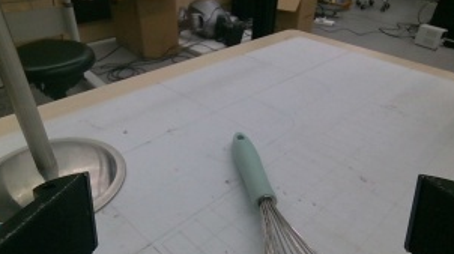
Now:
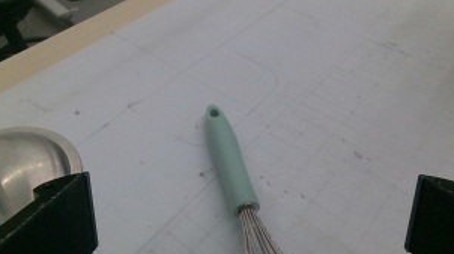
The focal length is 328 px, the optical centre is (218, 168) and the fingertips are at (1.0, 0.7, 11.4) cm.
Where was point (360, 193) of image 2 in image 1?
[364, 206]
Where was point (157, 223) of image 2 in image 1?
[186, 212]
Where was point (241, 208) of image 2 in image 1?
[261, 200]
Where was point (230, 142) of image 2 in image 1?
[254, 156]
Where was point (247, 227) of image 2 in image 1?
[266, 215]
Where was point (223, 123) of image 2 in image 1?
[248, 144]
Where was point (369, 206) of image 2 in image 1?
[372, 216]
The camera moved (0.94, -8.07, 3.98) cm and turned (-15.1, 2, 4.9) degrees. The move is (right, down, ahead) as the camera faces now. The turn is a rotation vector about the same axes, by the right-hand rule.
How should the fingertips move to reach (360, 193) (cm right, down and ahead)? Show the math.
Same point in image 1: (364, 206)
Lens distortion: small
Without the rotation = (364, 206) rotated by (15.1, -2, -4.9) degrees = (351, 107)
Shift in y = 107 - 193 = -86 px
Pixels from centre = 107 - 168 = -61 px
Depth = (focal length * move down - pixels from centre * move ahead) / shift = (328 * (-8.07) - (-61) * 3.98) / (-86) = (-2646.96 - (-242.78)) / (-86) = -2404.18 / (-86) = 28.0 cm
Right of the camera = (x - centre x) * depth / focal length = (360 - 218) * 28.0 / 328 = 12.1 cm
Down from the camera = (y - centre y) * depth / focal length = (193 - 168) * 28.0 / 328 = 2.1 cm
Offset = (right, down, depth) - fingertips = (12.1, 2.1, 28.0) - (1.0, 0.7, 11.4) = (11.1, 1.4, 16.6) cm
Between the fingers? no
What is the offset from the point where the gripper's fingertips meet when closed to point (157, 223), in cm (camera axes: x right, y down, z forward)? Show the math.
Same point in image 1: (186, 212)
Lens distortion: small
Without the rotation = (186, 212) rotated by (15.1, -2, -4.9) degrees = (175, 128)
Shift in y = 128 - 223 = -95 px
Pixels from centre = 128 - 168 = -40 px
Depth = (focal length * move down - pixels from centre * move ahead) / shift = (328 * (-8.07) - (-40) * 3.98) / (-95) = (-2646.96 - (-159.2)) / (-95) = -2487.76 / (-95) = 26.2 cm
Right of the camera = (x - centre x) * depth / focal length = (157 - 218) * 26.2 / 328 = -4.9 cm
Down from the camera = (y - centre y) * depth / focal length = (223 - 168) * 26.2 / 328 = 4.4 cm
Offset = (right, down, depth) - fingertips = (-4.9, 4.4, 26.2) - (1.0, 0.7, 11.4) = (-5.9, 3.7, 14.8) cm
Between the fingers? no
